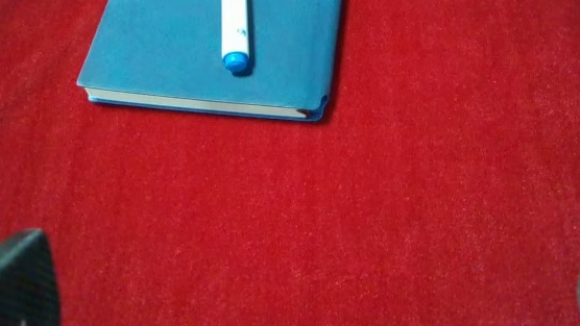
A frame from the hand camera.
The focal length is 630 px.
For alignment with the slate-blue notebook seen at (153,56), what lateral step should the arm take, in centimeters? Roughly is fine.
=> Left 9 cm
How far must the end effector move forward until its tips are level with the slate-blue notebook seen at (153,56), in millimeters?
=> Approximately 272 mm
